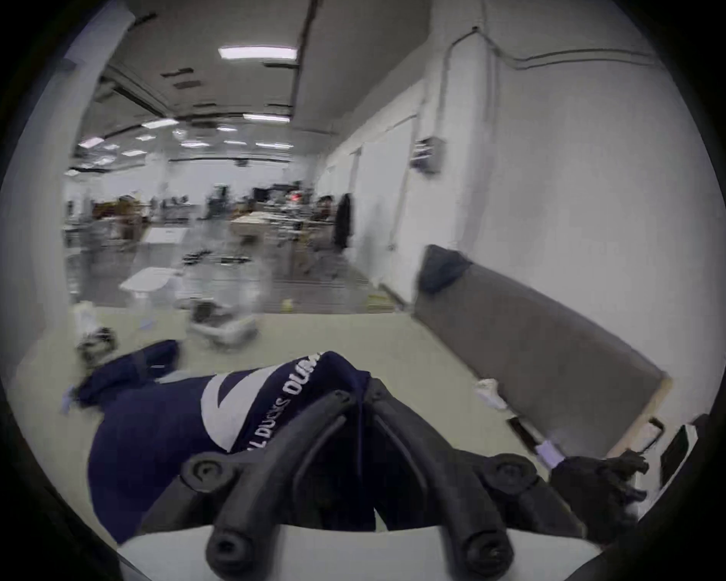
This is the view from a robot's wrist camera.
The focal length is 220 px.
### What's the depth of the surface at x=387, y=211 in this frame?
About 2806 mm

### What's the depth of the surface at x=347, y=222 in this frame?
About 2837 mm

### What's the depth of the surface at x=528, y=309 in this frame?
About 558 mm

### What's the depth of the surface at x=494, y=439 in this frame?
About 442 mm

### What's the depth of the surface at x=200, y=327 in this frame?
About 608 mm

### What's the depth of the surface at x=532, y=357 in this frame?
About 524 mm

